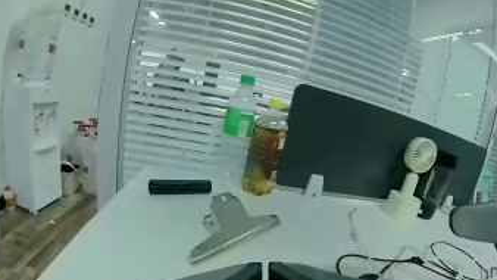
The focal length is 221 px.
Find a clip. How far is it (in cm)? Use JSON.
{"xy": [232, 228], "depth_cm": 30.0}
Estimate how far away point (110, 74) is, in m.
0.407
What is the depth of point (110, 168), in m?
0.457
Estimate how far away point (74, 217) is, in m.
1.232
